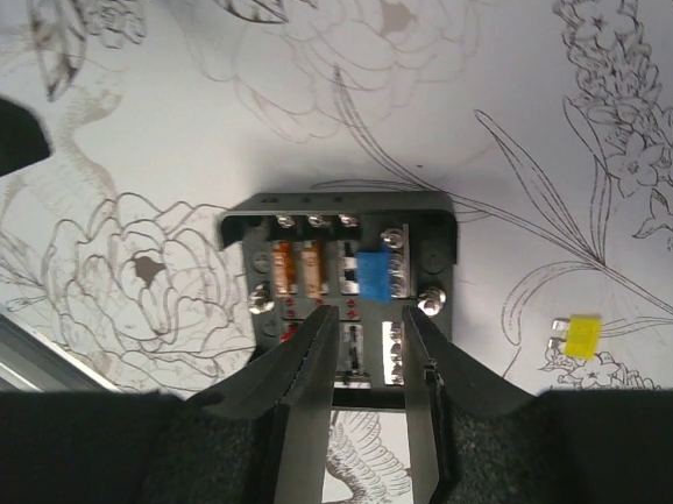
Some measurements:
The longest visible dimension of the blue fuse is two centimetres.
